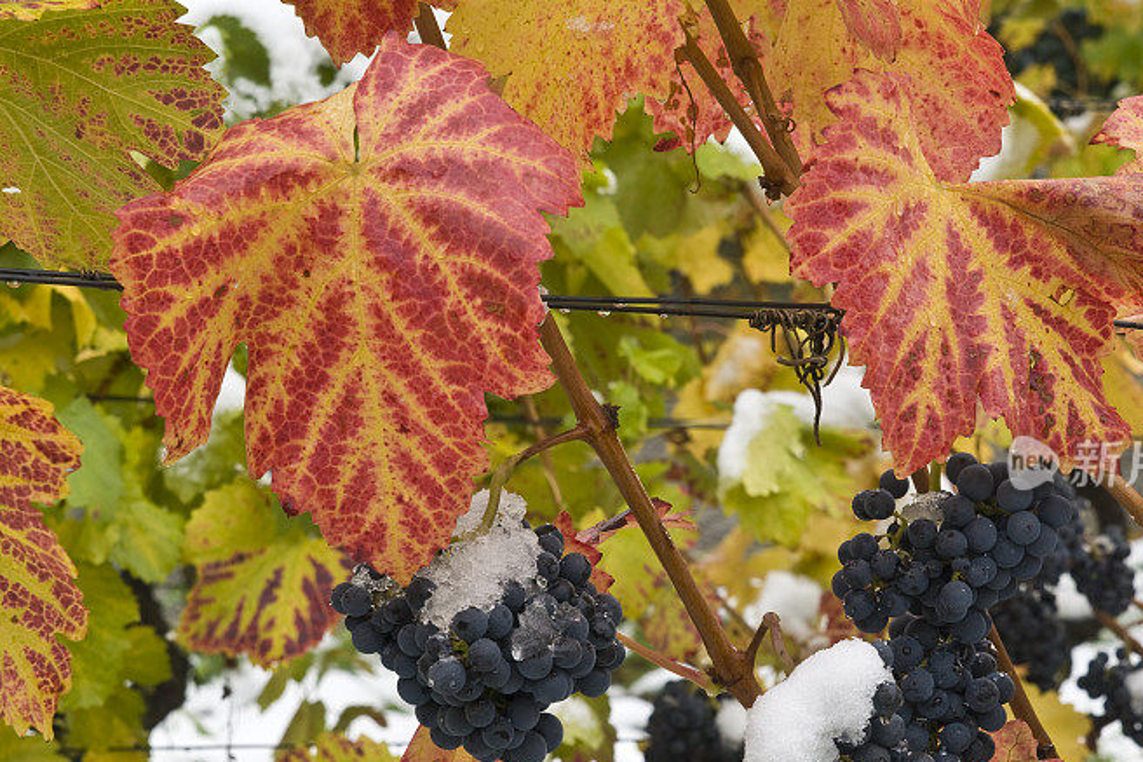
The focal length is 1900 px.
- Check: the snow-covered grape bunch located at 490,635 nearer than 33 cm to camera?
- no
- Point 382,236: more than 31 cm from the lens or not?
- yes
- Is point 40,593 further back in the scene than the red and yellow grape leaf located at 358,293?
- yes
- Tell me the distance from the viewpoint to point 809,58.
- 60.8 cm
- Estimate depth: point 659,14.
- 59.2 cm
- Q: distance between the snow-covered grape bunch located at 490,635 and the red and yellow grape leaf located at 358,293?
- 10.1 cm
